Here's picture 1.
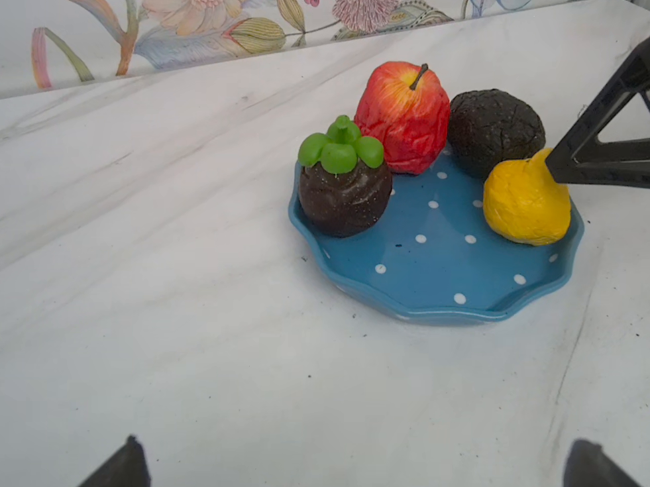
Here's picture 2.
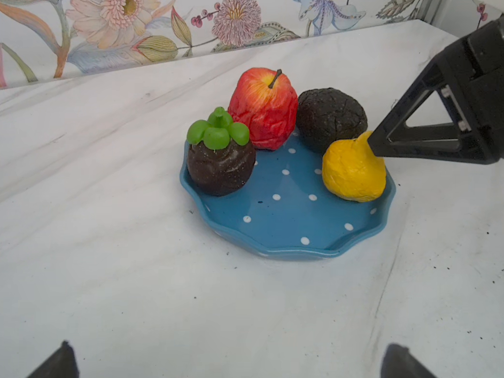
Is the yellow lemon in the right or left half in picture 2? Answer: right
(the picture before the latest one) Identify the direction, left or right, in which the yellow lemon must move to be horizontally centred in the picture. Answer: left
